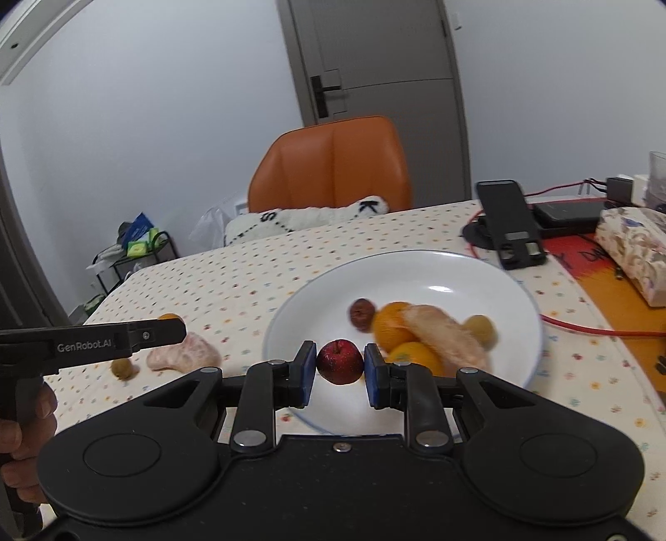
I'd like the distance from the camera to the red apple seen at (340, 361).

12.7 centimeters

I want to know how far the spot at (396, 189) is from the camera.

67.5 centimeters

What's the as-the-crow-flies distance from the spot at (396, 189) to the red apple seen at (340, 361)?

60.6 centimeters

Looking at this photo, what's the depth of the spot at (158, 352)?

28.2 centimeters

Of the spot at (402, 376) and the spot at (374, 75), which sits deeper in the scene?

The spot at (374, 75)

The spot at (481, 28): less than 60 centimeters from camera?

No

Could you check which is nearer to the camera, the spot at (473, 274) or the spot at (286, 147)?

The spot at (473, 274)

